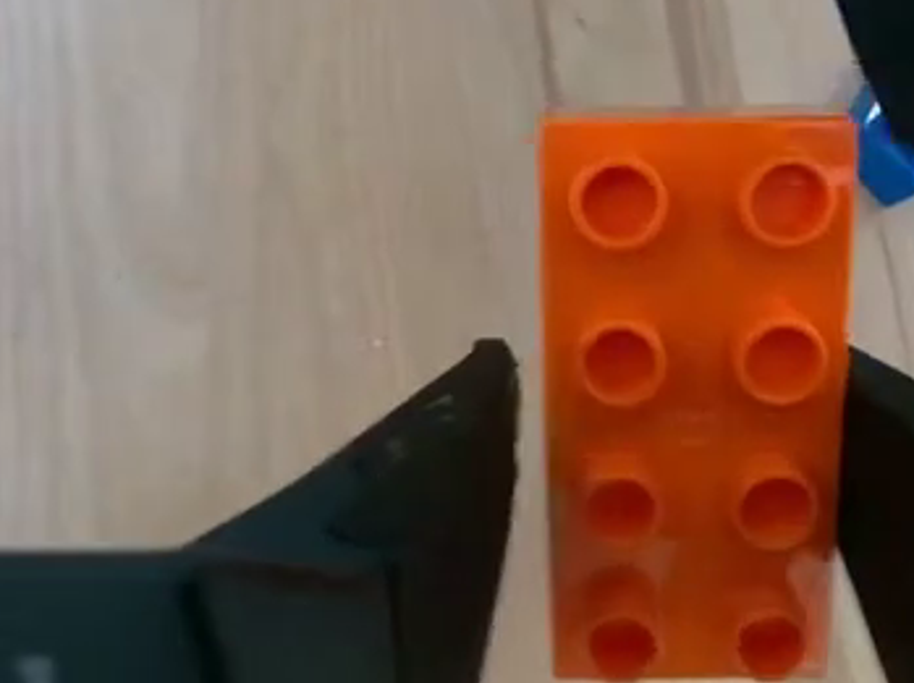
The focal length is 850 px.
[request] Horizontally in the photo, is the path from the blue block at (899, 168) to the orange block at (695, 202) to the right or to the left? Return JSON.
[reply] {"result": "left"}
[request] Would getting the blue block at (899, 168) to the orange block at (695, 202) involve moving it closer to the camera or farther from the camera? Return JSON.
[reply] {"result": "closer"}
